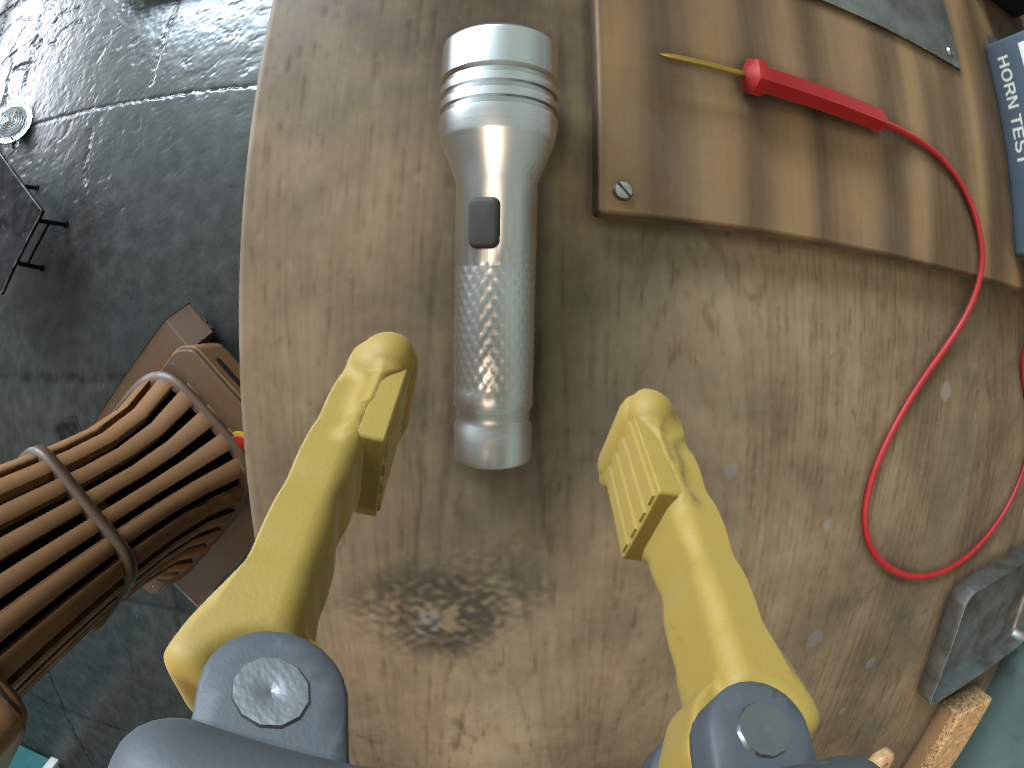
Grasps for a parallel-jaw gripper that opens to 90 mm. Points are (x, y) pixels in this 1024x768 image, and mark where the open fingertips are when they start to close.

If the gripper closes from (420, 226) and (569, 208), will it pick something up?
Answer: Yes

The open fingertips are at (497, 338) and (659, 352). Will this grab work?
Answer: No

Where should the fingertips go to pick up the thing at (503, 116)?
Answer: [[428, 254], [558, 256]]

